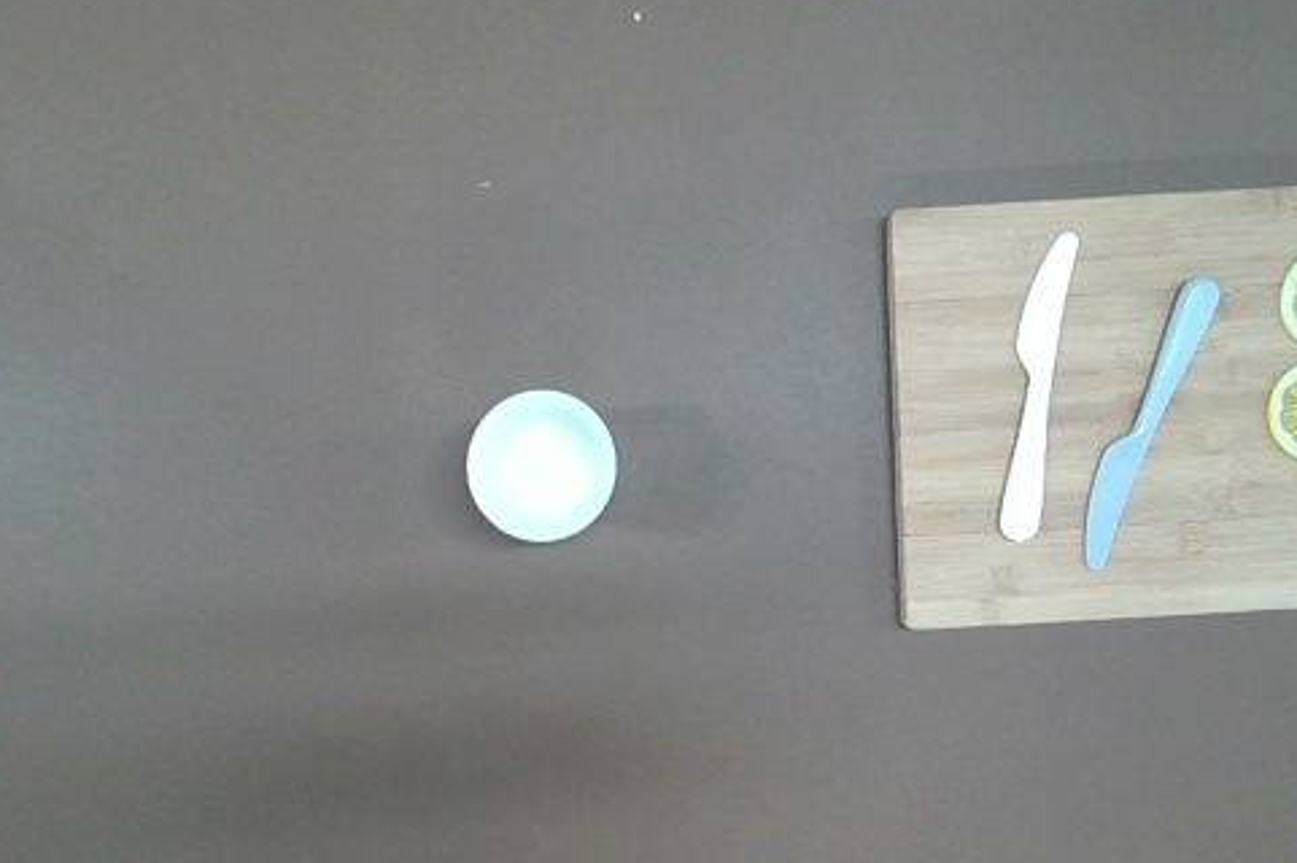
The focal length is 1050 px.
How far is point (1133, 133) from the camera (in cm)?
58.3
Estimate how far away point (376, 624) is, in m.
0.619
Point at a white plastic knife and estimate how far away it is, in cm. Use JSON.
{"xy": [1044, 308], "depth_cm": 58.0}
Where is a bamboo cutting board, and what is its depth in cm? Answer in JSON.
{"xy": [1236, 527], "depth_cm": 59.8}
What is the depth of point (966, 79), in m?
0.581
